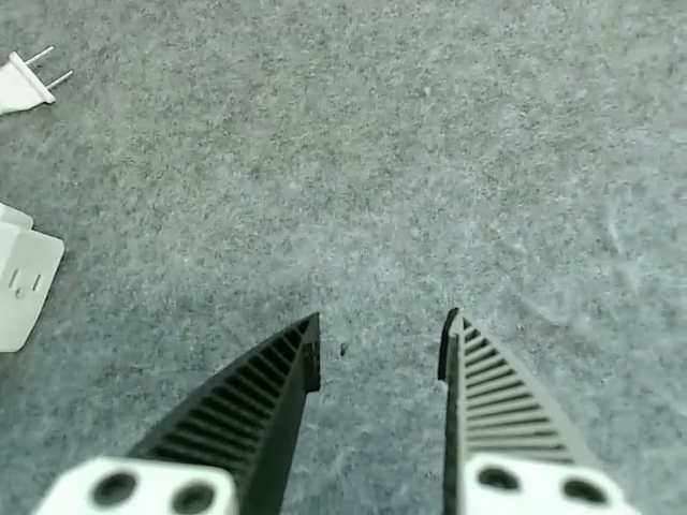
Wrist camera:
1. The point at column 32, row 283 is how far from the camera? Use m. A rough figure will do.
Around 0.19 meters
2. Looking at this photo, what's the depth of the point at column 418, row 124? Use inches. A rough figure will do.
Around 8 inches
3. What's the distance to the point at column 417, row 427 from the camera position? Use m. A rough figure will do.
Around 0.17 meters
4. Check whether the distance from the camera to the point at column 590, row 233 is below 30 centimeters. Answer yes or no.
Yes
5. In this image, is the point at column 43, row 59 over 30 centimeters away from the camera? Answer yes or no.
No
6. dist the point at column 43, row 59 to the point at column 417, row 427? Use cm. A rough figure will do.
Around 23 centimeters
